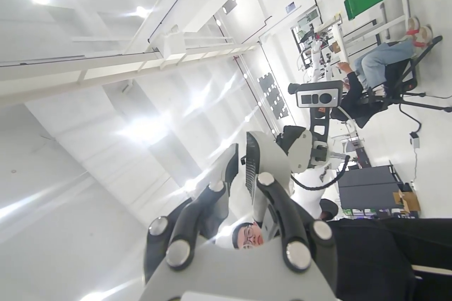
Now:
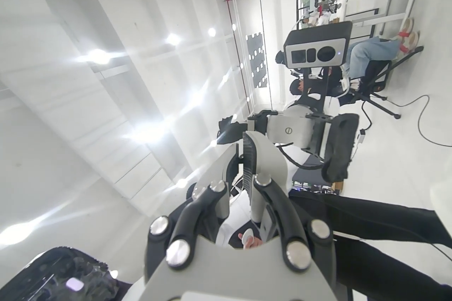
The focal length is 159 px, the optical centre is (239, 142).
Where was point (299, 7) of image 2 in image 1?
[299, 42]
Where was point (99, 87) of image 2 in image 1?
[148, 154]
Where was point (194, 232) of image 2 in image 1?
on the gripper
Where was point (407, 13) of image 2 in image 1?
[407, 14]
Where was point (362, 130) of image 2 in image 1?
[412, 134]
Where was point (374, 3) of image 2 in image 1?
[369, 16]
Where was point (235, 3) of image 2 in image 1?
[242, 58]
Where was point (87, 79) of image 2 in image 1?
[139, 149]
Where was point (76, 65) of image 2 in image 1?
[131, 141]
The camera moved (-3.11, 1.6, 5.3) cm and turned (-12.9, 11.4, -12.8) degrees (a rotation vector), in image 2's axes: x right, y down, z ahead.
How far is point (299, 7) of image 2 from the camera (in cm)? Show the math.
Match in image 1: (299, 42)
Lens distortion: small
Without the rotation = (299, 42) rotated by (12.9, -11.4, 12.8) degrees = (299, 9)
Parallax in y = 9 - 7 = 2 px, too small to triangulate
Depth ≈ 508.8 cm
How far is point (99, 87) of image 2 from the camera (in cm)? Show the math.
Match in image 1: (148, 154)
Lens distortion: small
Without the rotation = (148, 154) rotated by (12.9, -11.4, 12.8) degrees = (101, 89)
Parallax in x = 101 - 99 = 2 px, too small to triangulate
Depth ≈ 356.9 cm
